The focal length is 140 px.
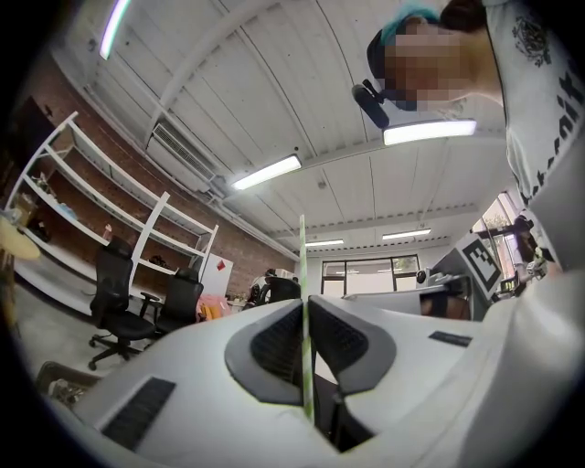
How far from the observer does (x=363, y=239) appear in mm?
3644

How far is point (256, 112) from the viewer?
3.970ft

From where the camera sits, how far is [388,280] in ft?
11.642

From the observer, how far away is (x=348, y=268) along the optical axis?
13.677 feet

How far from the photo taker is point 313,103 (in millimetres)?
1099

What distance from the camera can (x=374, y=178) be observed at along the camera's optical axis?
6.031 feet

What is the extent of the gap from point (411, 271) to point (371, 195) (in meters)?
3.060

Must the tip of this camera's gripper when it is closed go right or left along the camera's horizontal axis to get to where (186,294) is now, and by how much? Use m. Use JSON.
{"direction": "left", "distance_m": 1.352}

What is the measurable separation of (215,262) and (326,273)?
3.399 m

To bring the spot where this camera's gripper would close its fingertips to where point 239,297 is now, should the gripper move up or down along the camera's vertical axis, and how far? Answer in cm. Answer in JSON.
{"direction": "down", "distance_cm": 129.8}

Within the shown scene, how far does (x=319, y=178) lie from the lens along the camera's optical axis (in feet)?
6.605

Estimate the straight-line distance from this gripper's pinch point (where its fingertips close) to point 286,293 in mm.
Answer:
457

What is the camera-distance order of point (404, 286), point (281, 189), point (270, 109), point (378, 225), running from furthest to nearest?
point (404, 286), point (378, 225), point (281, 189), point (270, 109)

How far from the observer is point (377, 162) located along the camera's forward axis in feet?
5.220

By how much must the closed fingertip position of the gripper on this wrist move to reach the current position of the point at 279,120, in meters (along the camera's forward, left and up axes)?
(1.179, 0.219, 1.308)

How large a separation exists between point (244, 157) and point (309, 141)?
95.0cm

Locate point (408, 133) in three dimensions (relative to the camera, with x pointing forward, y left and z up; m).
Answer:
(0.896, -1.005, 0.899)

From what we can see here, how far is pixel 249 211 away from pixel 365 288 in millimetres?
3838

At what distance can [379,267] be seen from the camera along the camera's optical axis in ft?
12.473

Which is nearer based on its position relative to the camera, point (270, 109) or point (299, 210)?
point (270, 109)

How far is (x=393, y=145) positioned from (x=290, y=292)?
1.716 metres

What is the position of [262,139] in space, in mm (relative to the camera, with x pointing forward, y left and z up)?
(1516, 444, 1167)

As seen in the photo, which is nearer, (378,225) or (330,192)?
(330,192)

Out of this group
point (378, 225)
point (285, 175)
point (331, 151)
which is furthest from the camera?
point (378, 225)

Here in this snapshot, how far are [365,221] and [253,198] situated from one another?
7.756 ft

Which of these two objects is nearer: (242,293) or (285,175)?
(285,175)

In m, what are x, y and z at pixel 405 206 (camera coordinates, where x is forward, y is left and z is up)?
(2.215, -2.037, 0.493)
